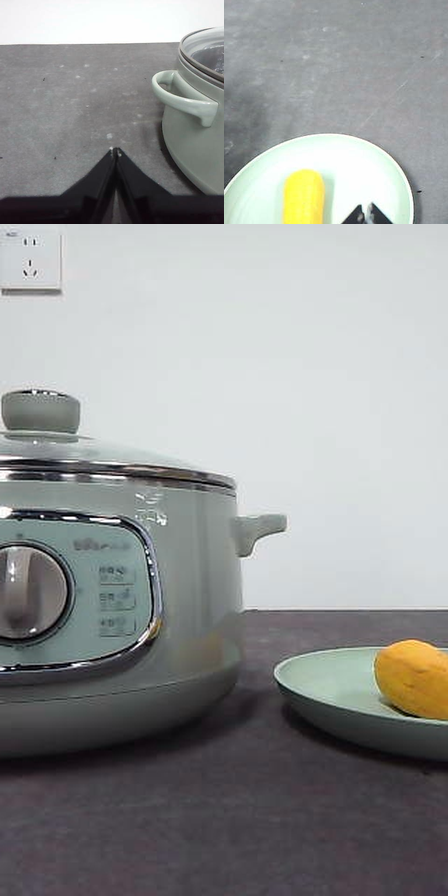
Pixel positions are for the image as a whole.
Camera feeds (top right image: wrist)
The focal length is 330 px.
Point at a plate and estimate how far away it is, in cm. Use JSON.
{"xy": [250, 222], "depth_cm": 34.7}
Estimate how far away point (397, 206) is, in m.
0.337
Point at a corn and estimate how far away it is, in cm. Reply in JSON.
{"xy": [304, 219], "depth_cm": 30.3}
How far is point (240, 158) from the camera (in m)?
0.415
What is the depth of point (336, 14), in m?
0.622
